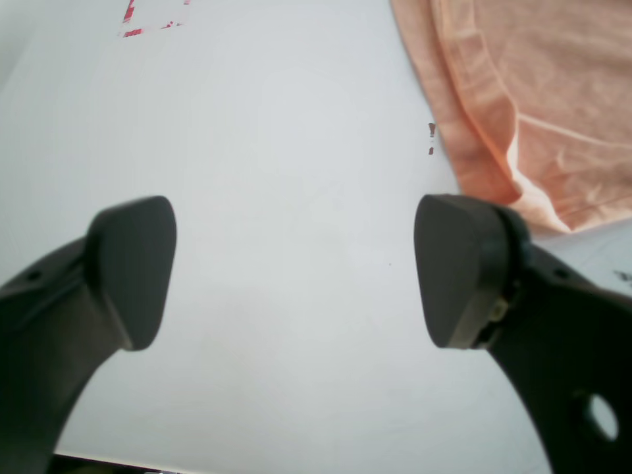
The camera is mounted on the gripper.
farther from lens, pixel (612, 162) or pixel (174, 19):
pixel (174, 19)
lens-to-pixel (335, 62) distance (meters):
0.271
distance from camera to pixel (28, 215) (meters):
0.299
